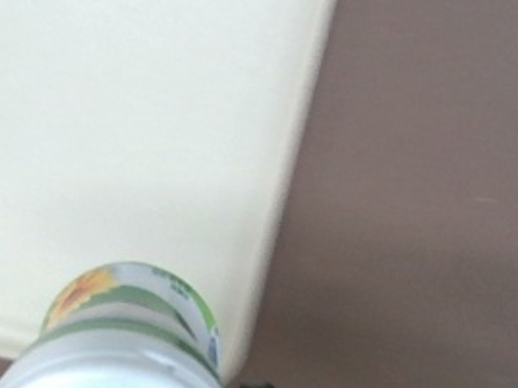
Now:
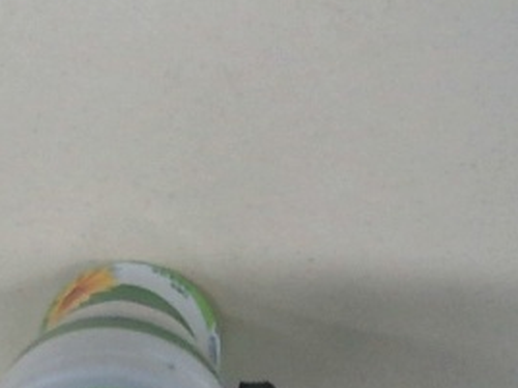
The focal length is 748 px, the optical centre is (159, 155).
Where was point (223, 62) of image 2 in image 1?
out of view
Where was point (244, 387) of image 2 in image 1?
on the gripper
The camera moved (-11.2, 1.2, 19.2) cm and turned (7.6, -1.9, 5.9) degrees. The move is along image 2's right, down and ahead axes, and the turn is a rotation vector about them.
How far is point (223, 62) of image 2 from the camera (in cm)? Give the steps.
Same point in image 1: out of view, so can't triangulate
Depth ≈ 21.1 cm
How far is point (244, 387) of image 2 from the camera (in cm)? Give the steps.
Same point in image 1: it moves with the camera, so can't triangulate
Depth ≈ 14.2 cm
